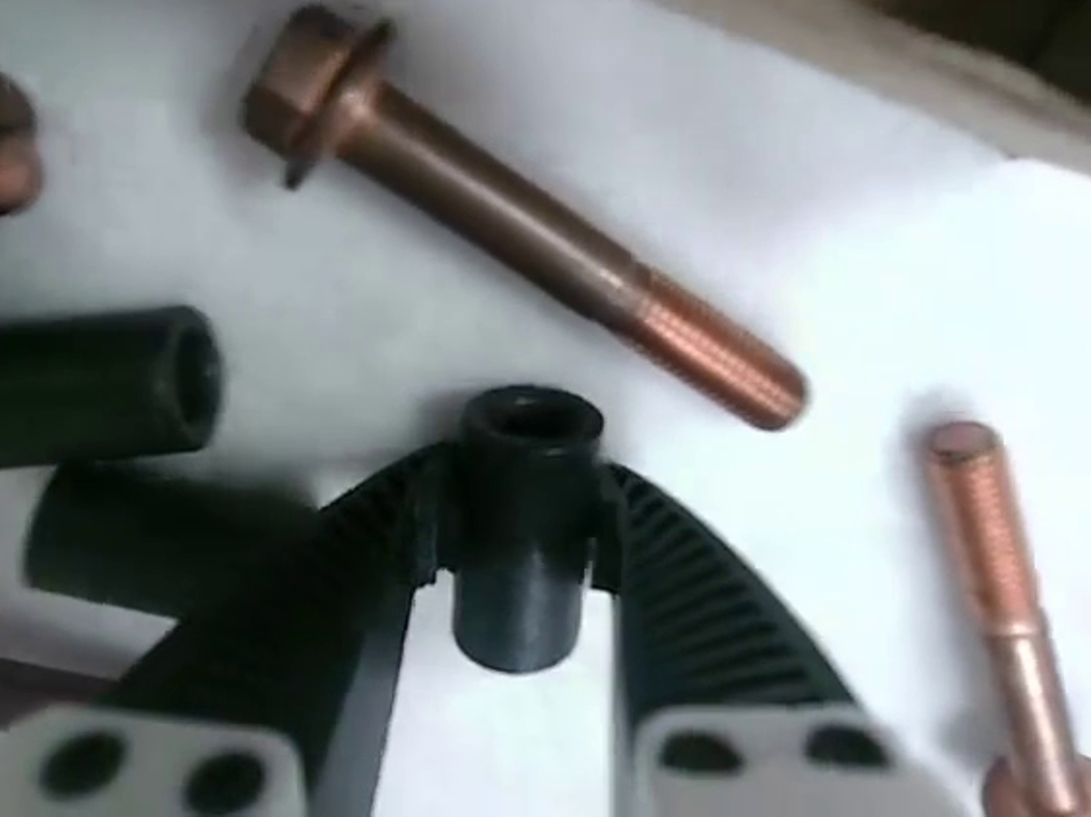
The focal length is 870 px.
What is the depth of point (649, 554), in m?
0.107
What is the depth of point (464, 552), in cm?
12.2
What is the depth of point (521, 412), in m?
0.125
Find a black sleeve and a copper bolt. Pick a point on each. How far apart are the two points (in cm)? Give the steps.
Black sleeve: at (523, 563), depth: about 11.8 cm
Copper bolt: at (507, 218), depth: about 10.3 cm
Difference across the image: about 4.4 cm
Depth difference = 11.8 - 10.3 = 1.5 cm
Total distance = sqrt(difference across the image^2 + depth difference^2) = sqrt(4.4^2 + 1.5^2) = 4.6 cm
